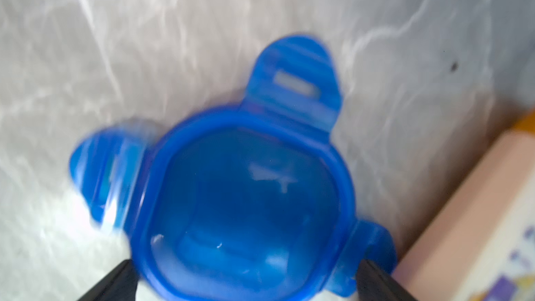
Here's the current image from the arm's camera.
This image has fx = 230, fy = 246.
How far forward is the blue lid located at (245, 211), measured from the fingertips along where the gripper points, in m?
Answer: 0.006 m
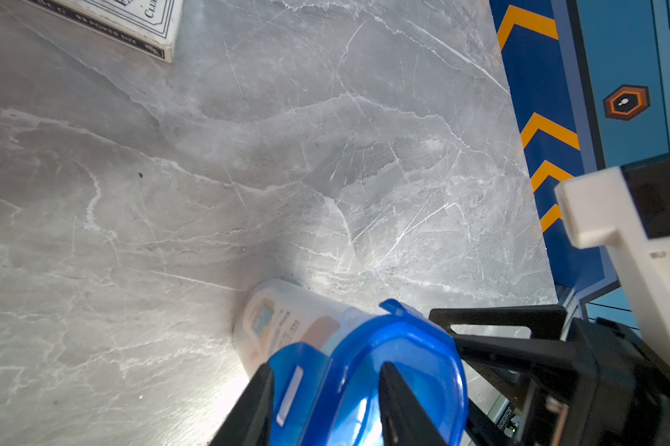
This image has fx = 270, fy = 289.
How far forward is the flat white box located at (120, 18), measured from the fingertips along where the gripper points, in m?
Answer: 0.137 m
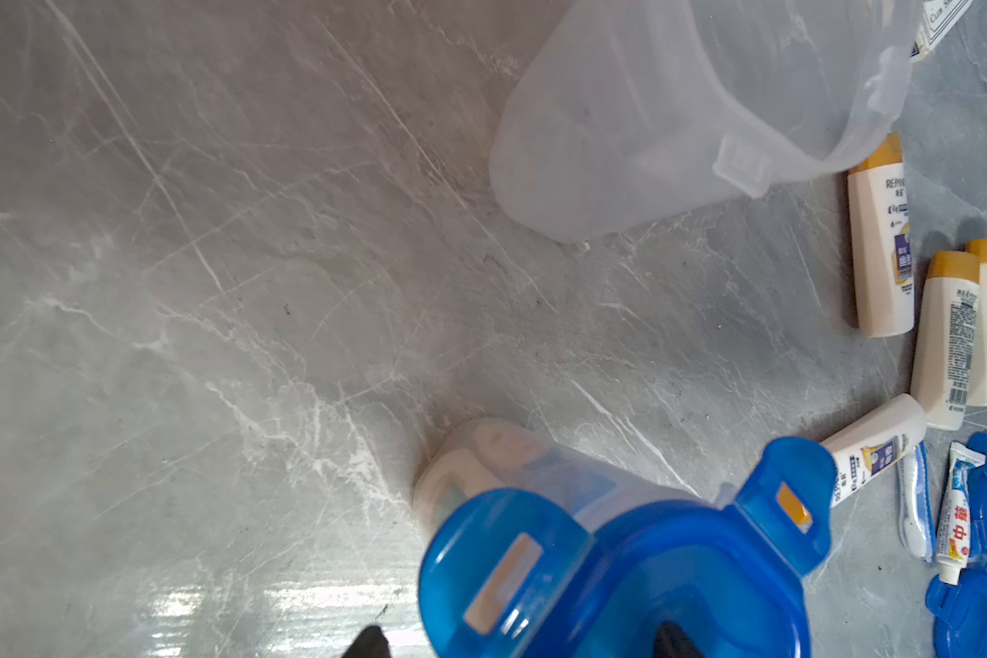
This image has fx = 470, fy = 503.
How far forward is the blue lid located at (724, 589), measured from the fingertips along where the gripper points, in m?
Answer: 0.011 m
